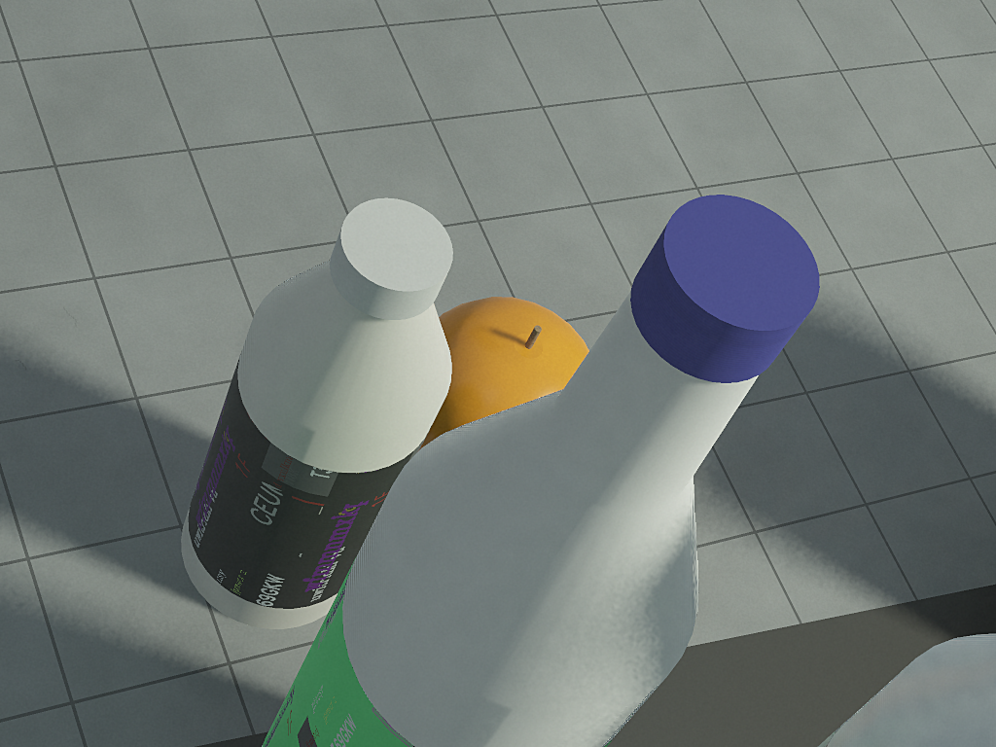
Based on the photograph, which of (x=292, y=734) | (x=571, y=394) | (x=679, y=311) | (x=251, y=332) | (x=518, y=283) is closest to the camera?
(x=679, y=311)

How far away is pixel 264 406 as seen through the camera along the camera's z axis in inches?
20.41

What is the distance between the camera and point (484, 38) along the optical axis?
0.78 metres

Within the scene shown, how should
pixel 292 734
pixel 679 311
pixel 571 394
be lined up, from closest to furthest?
1. pixel 679 311
2. pixel 571 394
3. pixel 292 734

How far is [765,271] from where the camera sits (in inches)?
13.28

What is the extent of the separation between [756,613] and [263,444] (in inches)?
8.55

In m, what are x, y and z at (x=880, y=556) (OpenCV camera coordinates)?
(0.141, 0.067, 0.695)

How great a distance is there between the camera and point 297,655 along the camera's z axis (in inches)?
23.77

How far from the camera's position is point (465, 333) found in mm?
621

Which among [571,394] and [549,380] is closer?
[571,394]

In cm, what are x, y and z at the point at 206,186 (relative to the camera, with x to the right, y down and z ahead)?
(-10.7, -6.9, 69.7)

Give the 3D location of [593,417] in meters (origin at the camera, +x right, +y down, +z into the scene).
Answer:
(0.018, 0.009, 0.364)

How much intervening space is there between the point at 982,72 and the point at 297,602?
44.8 centimetres

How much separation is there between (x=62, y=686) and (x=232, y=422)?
105mm

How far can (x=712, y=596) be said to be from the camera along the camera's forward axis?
663mm

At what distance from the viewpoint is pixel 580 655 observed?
0.40 meters

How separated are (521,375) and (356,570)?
0.18m

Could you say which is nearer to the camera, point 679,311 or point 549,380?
point 679,311

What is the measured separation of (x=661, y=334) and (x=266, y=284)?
1.185 feet

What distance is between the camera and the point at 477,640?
1.309ft

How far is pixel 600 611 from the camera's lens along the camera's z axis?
1.287ft

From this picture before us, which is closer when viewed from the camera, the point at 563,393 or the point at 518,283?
the point at 563,393

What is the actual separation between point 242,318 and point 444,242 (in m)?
0.19
